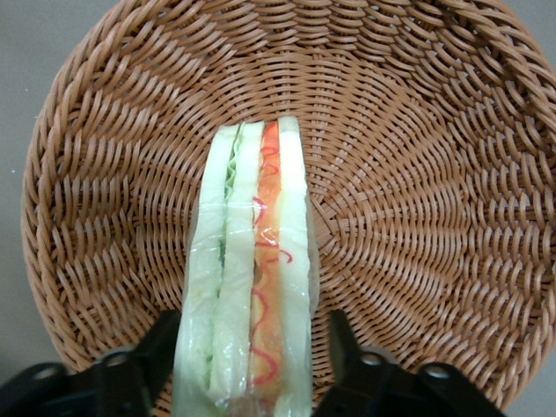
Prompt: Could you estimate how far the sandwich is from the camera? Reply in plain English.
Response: Approximately 5.2 inches.

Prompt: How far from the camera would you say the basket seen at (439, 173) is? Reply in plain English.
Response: 8.5 inches, roughly.

